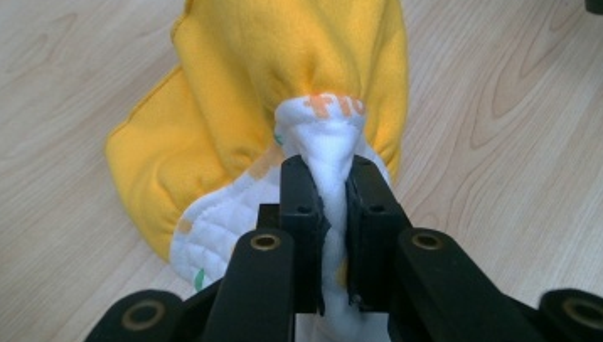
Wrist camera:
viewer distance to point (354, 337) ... 0.09 metres
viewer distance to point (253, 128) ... 0.16 metres
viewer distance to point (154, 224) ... 0.18 metres
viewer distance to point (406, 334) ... 0.07 metres
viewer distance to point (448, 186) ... 0.23 metres
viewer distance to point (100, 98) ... 0.23 metres
